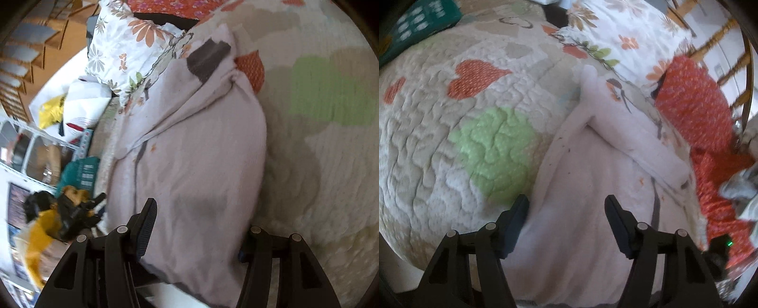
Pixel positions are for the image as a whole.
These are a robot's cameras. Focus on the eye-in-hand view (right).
[request] The small white garment at x=588, y=180 or the surface at x=460, y=205: which one is farther away from the camera?
[reply] The small white garment at x=588, y=180.
[request] What's the depth of the surface at x=610, y=161 in this frame?
[reply] 20.1 centimeters.
[request] Could you estimate how far the quilted bedspread at x=450, y=123 is from the camera?
[reply] 10.3 centimeters.
[request] How much distance separates the camera from the surface at x=496, y=108?
[reply] 13.7 centimeters.
[request] Depth to the surface at x=589, y=117, please.
[reply] 19.7 centimeters.
[request] Quick sanity check: the surface at x=571, y=105 more than 13 centimeters out from the camera?
[reply] Yes.
